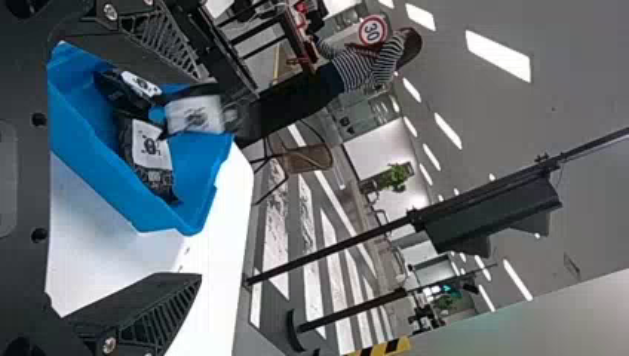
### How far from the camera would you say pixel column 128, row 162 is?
Looks like 0.4 m.

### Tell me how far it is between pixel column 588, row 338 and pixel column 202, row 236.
I get 2.1 m.

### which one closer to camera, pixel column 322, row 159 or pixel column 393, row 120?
Pixel column 322, row 159, I think.

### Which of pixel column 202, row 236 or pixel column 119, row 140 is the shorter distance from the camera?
Pixel column 119, row 140 is the nearer one.

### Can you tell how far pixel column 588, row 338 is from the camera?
It's roughly 1.7 m from the lens.

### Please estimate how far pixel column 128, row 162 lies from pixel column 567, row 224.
I'd say 4.3 m.

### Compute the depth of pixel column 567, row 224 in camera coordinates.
Somewhere near 3.5 m.

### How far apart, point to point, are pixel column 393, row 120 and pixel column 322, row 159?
The distance is about 4.0 m.

